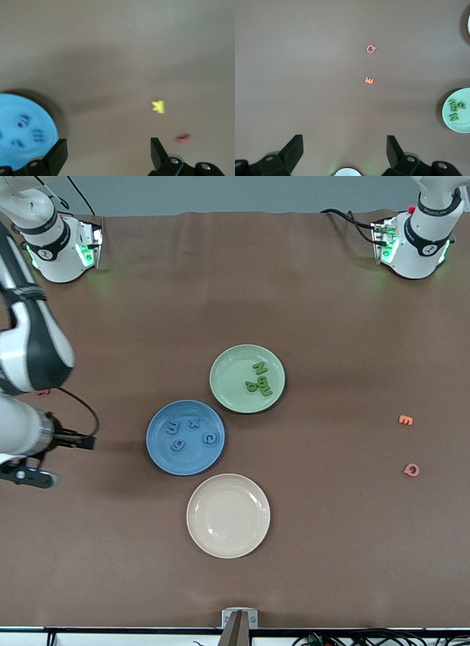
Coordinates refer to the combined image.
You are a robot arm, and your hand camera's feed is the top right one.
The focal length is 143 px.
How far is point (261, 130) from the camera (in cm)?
71.1
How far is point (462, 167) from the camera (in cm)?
66.7
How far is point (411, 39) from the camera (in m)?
0.58
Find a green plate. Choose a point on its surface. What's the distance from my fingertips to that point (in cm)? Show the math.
Where the fingertips would meet: pixel (344, 143), depth ≈ 16.4 cm
Green plate: pixel (459, 122), depth ≈ 62.5 cm
Forward = object depth - fingertip depth = 62.5 - 16.4 = 46.1 cm
Right of the fingertips ≈ 47.8 cm
Down from the fingertips ≈ 8.6 cm
Straight-line distance = √(forward² + right² + down²) = √(46.1² + 47.8² + 8.6²) = 67.0 cm
